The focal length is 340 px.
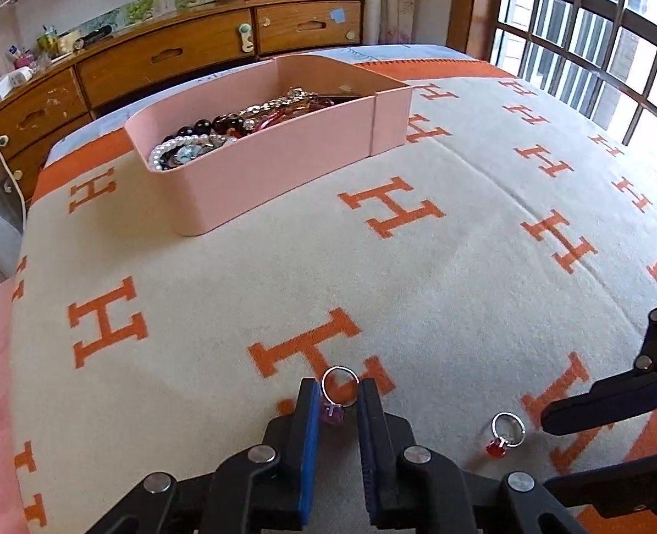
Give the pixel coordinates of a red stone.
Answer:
(503, 433)

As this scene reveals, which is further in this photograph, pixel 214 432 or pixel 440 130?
pixel 440 130

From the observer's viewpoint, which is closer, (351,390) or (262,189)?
(351,390)

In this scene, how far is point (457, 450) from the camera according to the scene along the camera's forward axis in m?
0.109

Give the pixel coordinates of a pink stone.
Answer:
[333, 413]

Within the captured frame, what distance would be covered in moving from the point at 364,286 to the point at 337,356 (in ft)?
0.124

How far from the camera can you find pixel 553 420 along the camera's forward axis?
0.101 metres

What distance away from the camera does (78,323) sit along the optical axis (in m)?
0.146

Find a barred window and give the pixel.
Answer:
(636, 70)

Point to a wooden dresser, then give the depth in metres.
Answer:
(180, 59), 0.734 metres

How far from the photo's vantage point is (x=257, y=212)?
0.635 ft

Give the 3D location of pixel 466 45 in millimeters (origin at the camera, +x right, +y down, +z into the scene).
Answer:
(381, -639, 751)

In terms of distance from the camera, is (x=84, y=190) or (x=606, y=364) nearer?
(x=606, y=364)

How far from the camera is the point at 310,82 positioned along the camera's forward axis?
27.9 cm

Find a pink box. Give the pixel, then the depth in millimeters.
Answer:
[279,175], 192 millimeters

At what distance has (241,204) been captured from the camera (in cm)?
18.7

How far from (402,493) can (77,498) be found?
0.447 feet

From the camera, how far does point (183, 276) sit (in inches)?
6.46

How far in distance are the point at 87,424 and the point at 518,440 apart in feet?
0.616

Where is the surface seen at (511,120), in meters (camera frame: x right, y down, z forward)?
(0.190, -0.161, 0.296)

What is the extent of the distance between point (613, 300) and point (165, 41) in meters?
1.015

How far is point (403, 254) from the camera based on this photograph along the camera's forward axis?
0.171 m
